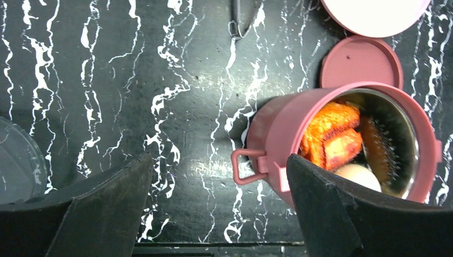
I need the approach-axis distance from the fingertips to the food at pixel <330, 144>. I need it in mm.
About 59 mm
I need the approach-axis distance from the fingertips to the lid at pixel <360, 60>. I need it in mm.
About 239 mm
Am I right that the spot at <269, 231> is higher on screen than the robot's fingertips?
No
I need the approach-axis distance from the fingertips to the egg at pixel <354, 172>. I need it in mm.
About 35 mm
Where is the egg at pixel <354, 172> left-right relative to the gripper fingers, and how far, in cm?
Right by 13.7 cm
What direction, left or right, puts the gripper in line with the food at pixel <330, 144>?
Right
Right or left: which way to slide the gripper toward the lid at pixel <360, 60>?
Right
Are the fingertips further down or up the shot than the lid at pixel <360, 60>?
Down
